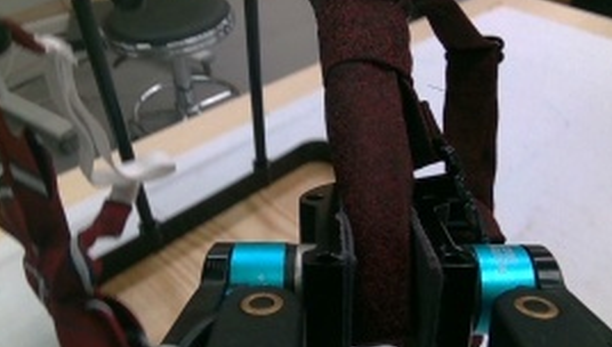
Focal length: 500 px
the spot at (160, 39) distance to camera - 45.7 in
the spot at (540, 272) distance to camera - 3.1 in
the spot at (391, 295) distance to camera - 3.3 in
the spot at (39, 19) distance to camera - 90.1 in
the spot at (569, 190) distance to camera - 14.6 in
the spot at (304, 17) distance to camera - 91.5 in
